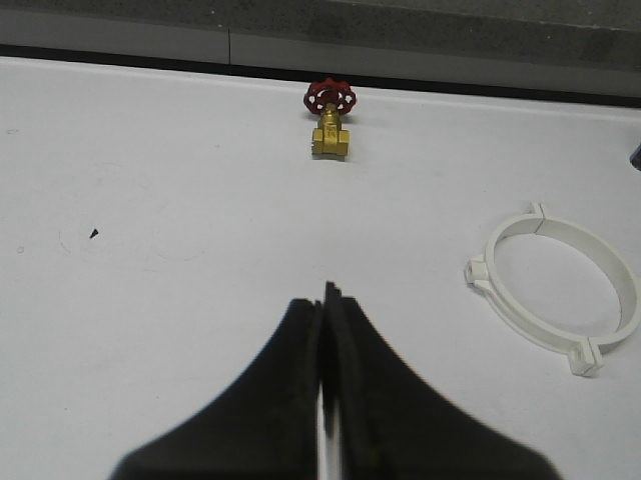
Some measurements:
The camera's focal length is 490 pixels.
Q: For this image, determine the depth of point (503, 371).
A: Point (503, 371) is at a depth of 13.6 inches.
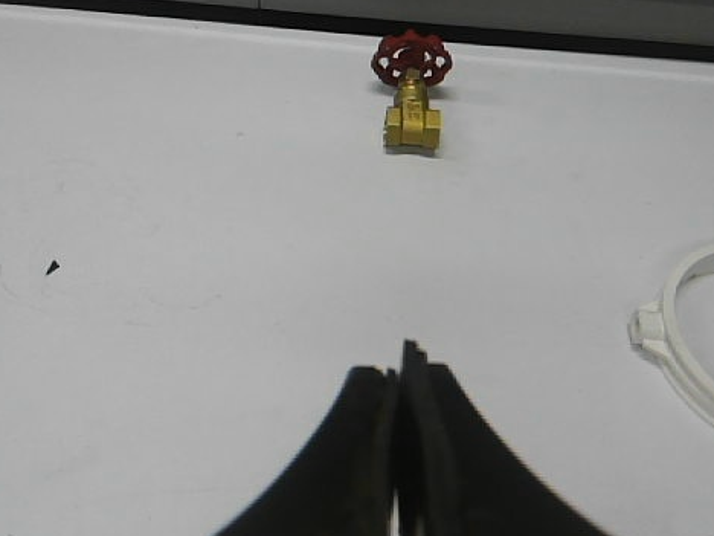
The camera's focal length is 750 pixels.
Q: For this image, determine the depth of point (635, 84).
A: Point (635, 84) is at a depth of 20.7 inches.
